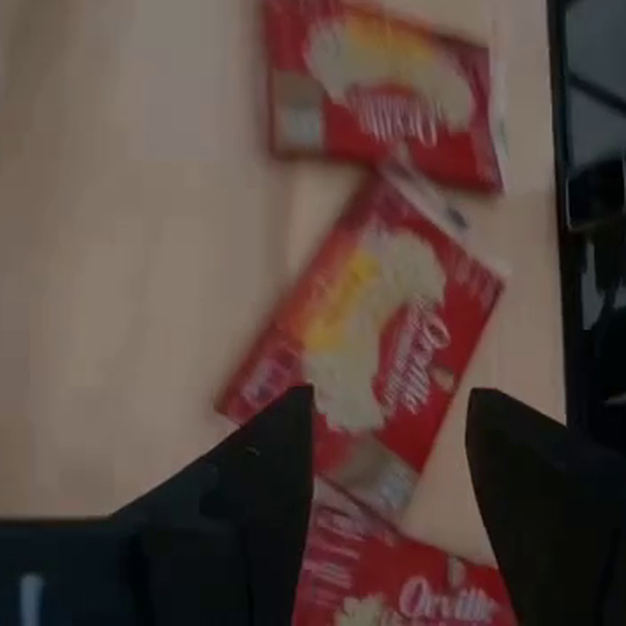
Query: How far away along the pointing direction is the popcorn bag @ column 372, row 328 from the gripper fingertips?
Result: Approximately 0.175 m
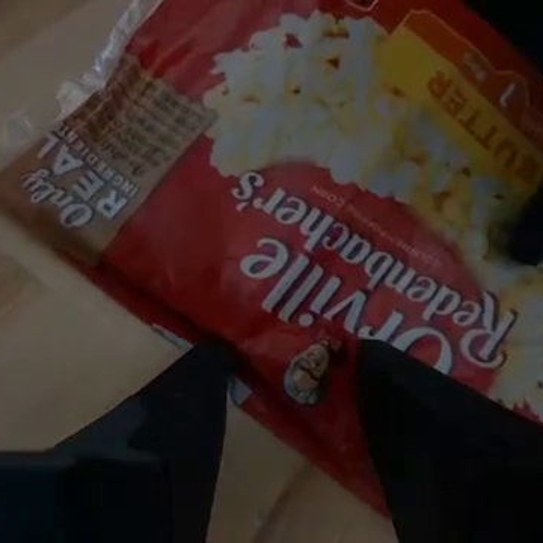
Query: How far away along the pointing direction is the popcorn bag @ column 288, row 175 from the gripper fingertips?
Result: Approximately 0.011 m
